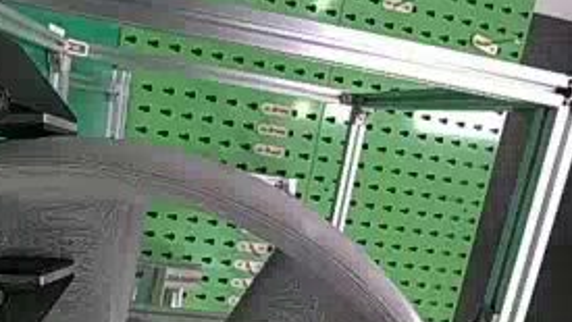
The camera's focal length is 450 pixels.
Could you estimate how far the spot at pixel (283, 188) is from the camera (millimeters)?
1094
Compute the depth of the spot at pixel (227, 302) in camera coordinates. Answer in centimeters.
113.8
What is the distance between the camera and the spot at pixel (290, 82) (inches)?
25.8
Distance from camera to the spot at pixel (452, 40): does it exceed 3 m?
nope
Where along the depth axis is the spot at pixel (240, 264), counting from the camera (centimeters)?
113.2
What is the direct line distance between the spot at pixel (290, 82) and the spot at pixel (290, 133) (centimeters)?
47.1
